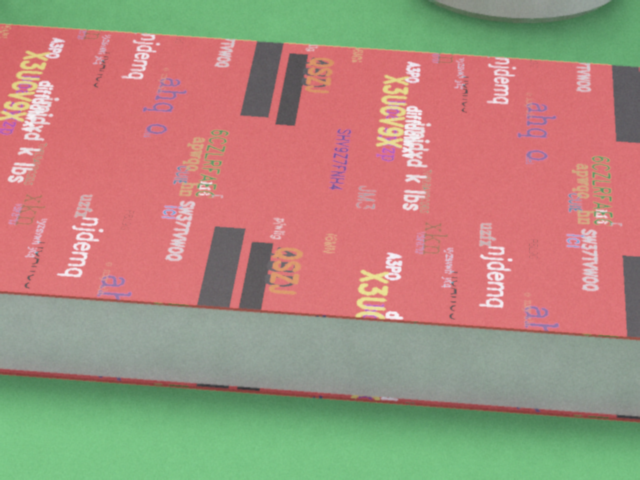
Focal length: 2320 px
[request] What depth would a depth sensor at the camera report for the point at (180, 50)?
(A) 0.44 m
(B) 0.76 m
[reply] B
[request] Which has the lower depth value, the point at (496, 111) or the point at (82, 293)?
(A) the point at (82, 293)
(B) the point at (496, 111)
[reply] A
[request] distance from camera to the point at (154, 100)?
(A) 0.73 m
(B) 0.47 m
[reply] A
[request] What is the depth value of the point at (286, 205)?
(A) 1.14 m
(B) 0.40 m
(C) 1.92 m
(D) 0.68 m
[reply] D
[request] The point at (55, 311) — depth?
(A) 0.45 m
(B) 0.64 m
[reply] B
[request] How far does the point at (82, 350) lie from the point of view of this shot?
(A) 0.30 m
(B) 0.07 m
(C) 0.14 m
(D) 0.64 m
[reply] D
